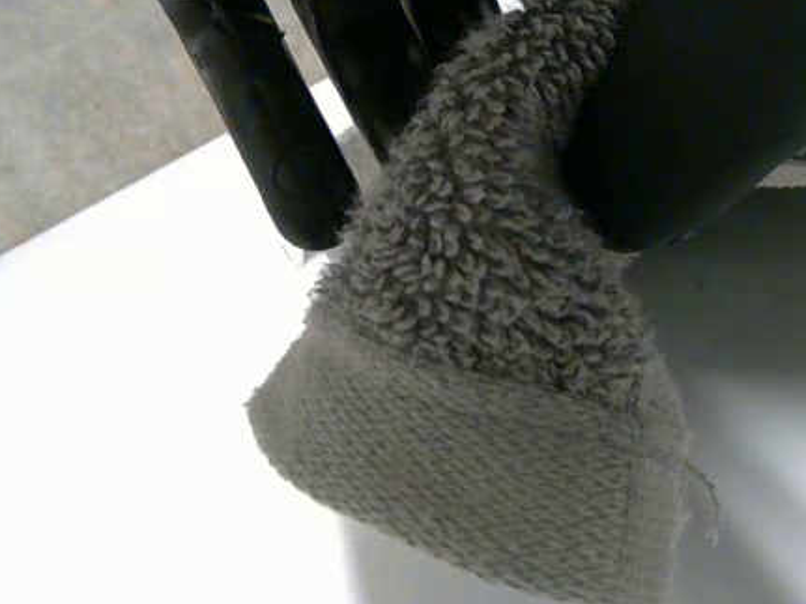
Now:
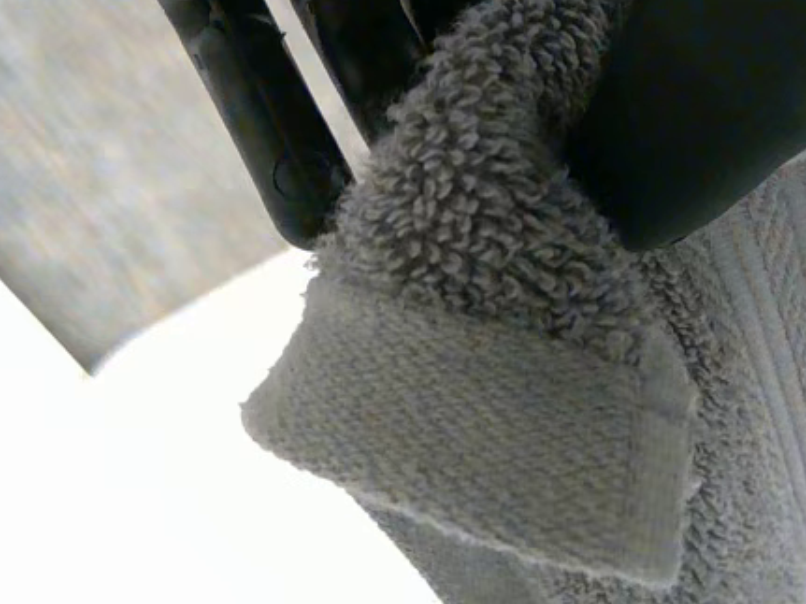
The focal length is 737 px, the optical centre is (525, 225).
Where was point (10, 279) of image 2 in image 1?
out of view
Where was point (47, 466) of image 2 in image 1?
out of view
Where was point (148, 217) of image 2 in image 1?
out of view
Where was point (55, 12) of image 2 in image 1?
out of view
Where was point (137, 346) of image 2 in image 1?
out of view
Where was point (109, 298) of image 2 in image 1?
out of view
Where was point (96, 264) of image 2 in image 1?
out of view
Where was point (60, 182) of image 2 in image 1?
out of view
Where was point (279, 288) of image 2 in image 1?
[158, 194]
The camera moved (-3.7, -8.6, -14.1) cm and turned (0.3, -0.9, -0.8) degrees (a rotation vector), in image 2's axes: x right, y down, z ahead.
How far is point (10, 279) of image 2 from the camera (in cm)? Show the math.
Same point in image 1: out of view, so can't triangulate
Depth: about 69.2 cm
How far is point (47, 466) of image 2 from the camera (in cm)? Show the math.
Same point in image 1: out of view, so can't triangulate
Depth: about 59.2 cm
